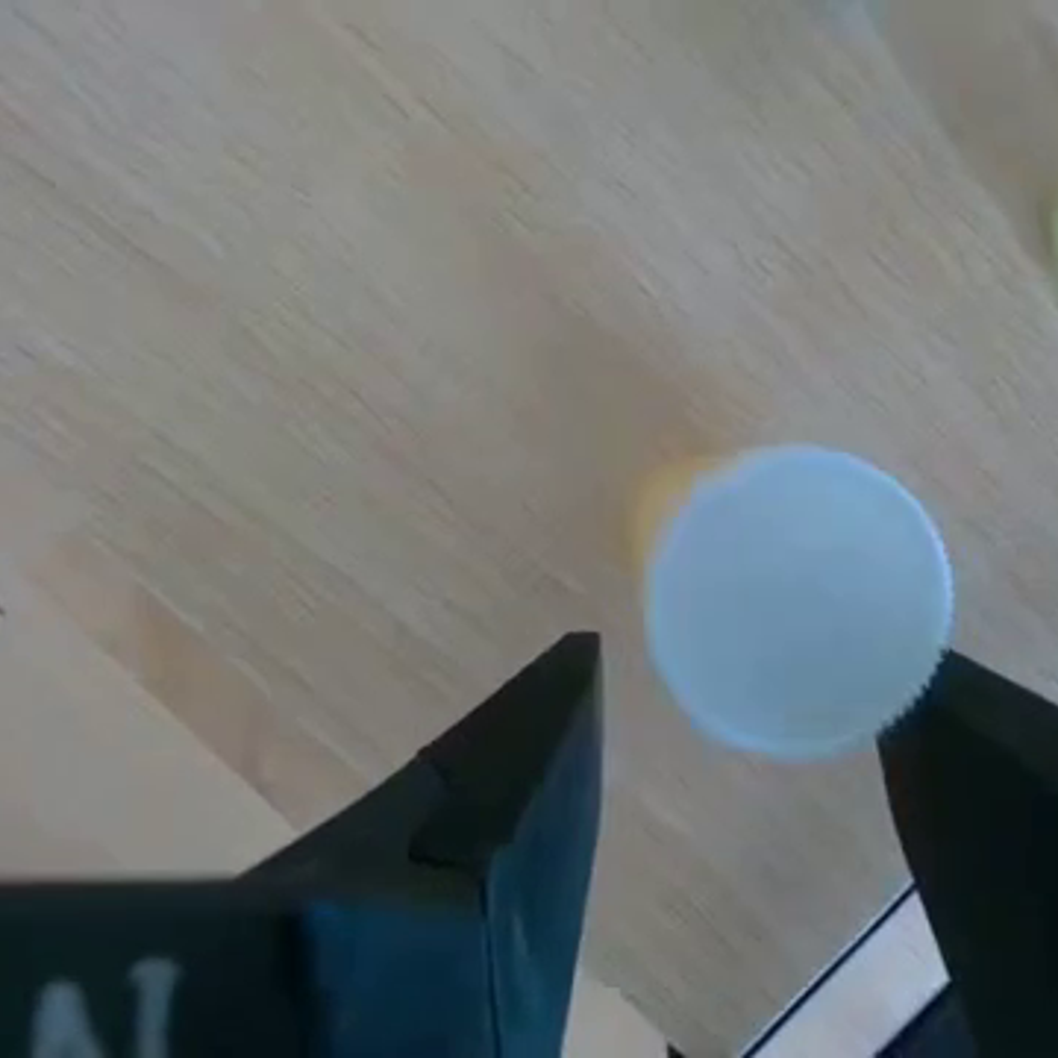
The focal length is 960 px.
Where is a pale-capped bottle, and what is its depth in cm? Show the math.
Position in the image: (797, 598)
Opposite edges: (776, 445), (820, 756)
Apparent size = √((820 - 776)² + (756 - 445)²) = 314 px
Physical size ≈ 2.5 cm
Depth = focal length × physical size / apparent size = 960 × 2.5 / 314 = 7.6 cm
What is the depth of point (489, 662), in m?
0.135
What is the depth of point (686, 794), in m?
0.139
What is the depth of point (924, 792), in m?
0.093
